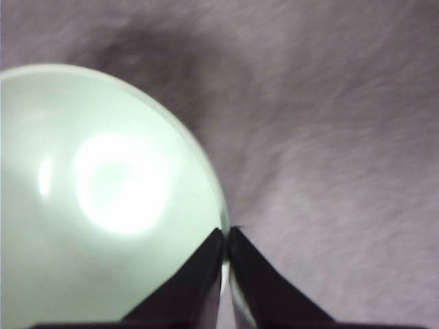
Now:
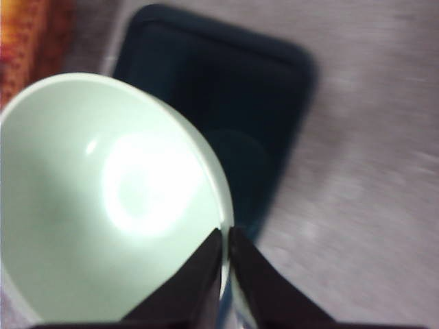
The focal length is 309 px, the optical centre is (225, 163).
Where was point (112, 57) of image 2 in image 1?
out of view
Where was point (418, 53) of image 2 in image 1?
out of view
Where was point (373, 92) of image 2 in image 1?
out of view
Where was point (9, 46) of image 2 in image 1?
out of view
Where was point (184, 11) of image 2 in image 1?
out of view
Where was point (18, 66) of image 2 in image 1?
out of view
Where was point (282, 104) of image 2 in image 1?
out of view
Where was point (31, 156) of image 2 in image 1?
out of view
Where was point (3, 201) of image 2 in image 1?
out of view
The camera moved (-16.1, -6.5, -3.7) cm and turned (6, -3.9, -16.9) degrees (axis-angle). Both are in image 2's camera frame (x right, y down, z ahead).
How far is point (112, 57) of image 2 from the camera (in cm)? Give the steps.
Match in image 1: out of view, so can't triangulate
Depth by eye: about 26.6 cm
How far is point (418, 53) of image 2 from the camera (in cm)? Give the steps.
Match in image 1: out of view, so can't triangulate
Depth by eye: about 21.2 cm
